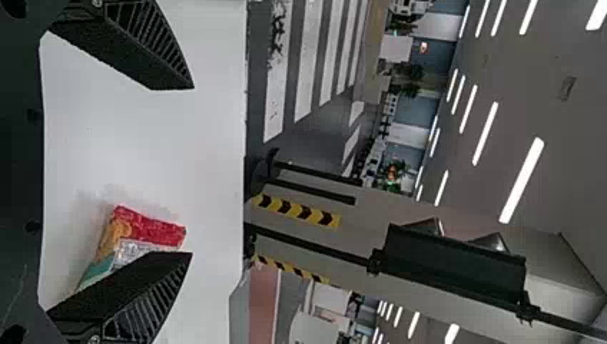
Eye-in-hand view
Prompt: Judge whether the point at 486,208 lies more than 310 cm away from the camera.
1) No
2) Yes
Response: 2)

Prompt: Depth estimate for the point at 481,27, please.
1) 216 cm
2) 887 cm
3) 106 cm
4) 437 cm
Response: 2)

Prompt: How far away does the point at 483,56 sit from the point where this was shot?
1) 1605 cm
2) 768 cm
3) 367 cm
4) 176 cm
Response: 2)

Prompt: The point at 120,92 or the point at 577,136, farther from camera?
1) the point at 120,92
2) the point at 577,136
Response: 2)

Prompt: Assess if the point at 255,330 is at a larger distance from the camera than the point at 570,245.
1) Yes
2) No
Response: 1)

